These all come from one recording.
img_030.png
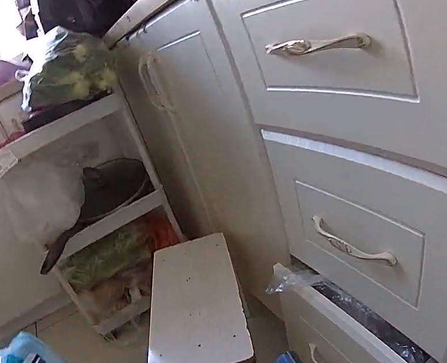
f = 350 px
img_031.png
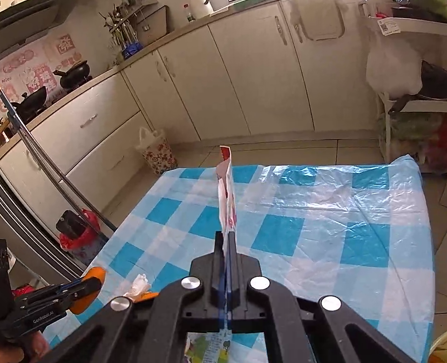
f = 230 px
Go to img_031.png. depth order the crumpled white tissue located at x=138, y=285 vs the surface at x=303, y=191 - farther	the surface at x=303, y=191
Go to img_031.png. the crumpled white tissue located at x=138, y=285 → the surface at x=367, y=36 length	102.1 cm
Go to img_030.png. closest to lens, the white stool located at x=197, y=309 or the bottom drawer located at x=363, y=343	the bottom drawer
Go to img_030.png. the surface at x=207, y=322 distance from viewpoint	53.8 cm
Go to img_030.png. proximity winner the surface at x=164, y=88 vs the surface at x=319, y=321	the surface at x=319, y=321
